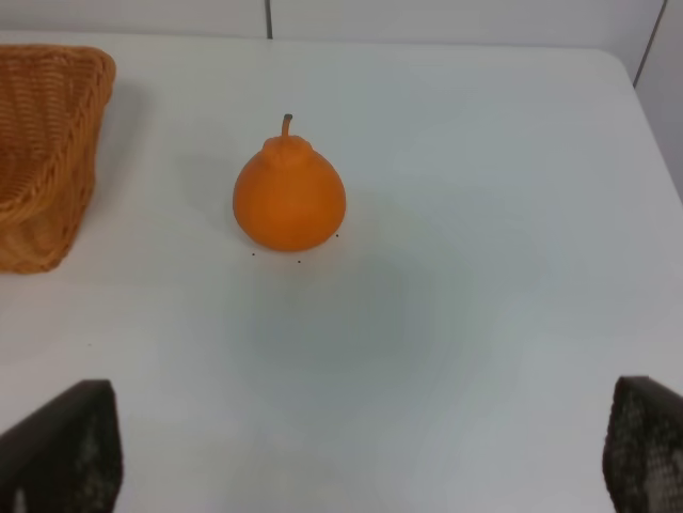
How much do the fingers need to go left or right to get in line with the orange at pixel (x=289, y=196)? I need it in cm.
Left by 3.0cm.

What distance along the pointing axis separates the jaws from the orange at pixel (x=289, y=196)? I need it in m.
0.338m.

